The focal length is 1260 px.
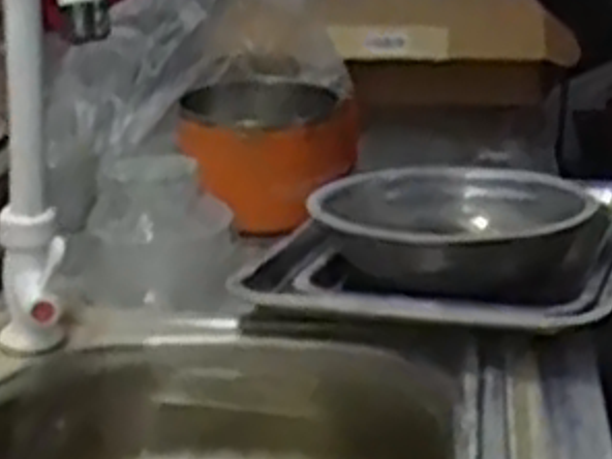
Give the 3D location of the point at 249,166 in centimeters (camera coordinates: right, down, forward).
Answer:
(-4.5, -5.1, 101.7)

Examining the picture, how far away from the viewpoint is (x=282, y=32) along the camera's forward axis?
113.8cm

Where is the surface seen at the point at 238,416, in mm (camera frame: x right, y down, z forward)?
(-43, 123, 855)

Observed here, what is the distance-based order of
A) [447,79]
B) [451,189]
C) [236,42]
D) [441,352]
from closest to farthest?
[441,352], [451,189], [236,42], [447,79]

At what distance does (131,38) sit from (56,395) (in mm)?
326

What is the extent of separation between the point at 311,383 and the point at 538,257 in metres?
0.172

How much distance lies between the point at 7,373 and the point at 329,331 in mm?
203

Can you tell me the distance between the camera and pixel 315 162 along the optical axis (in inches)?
40.41

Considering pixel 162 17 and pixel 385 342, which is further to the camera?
pixel 162 17

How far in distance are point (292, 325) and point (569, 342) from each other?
0.621 feet

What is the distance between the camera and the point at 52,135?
0.965 metres

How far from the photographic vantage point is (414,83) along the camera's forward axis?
1.313 m

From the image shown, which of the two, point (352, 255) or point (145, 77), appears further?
point (145, 77)

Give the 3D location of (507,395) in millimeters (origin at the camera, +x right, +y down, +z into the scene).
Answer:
(121, 100, 757)

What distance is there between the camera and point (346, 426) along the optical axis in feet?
2.723

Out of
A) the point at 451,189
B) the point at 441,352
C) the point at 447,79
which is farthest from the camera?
the point at 447,79

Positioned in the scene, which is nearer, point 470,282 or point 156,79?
point 470,282

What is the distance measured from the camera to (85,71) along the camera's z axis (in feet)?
3.290

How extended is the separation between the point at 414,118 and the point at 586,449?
68.4 cm

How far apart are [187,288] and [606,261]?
0.965ft

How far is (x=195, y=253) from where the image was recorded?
899 mm

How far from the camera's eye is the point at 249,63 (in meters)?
1.123

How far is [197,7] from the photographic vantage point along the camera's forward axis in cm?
105.6
